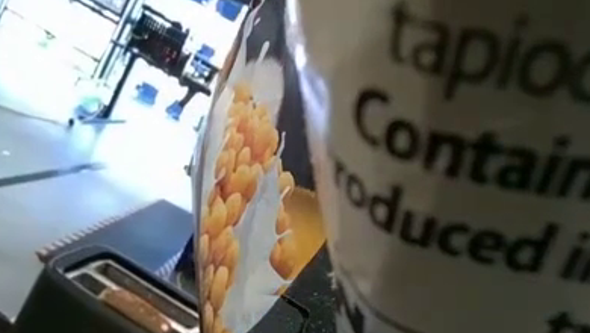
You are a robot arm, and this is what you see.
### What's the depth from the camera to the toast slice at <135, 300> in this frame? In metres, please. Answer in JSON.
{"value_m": 0.53}

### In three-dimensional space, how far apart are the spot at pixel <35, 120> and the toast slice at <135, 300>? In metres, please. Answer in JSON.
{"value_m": 3.91}

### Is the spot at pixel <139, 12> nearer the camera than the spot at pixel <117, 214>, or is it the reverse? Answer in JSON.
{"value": "spot at pixel <117, 214>"}

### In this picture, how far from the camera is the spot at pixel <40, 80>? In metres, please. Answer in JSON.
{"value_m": 4.31}

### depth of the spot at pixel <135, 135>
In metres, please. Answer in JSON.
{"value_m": 4.49}

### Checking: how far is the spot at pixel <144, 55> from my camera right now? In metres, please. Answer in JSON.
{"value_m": 4.43}

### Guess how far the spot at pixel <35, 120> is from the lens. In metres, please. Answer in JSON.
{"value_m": 3.93}

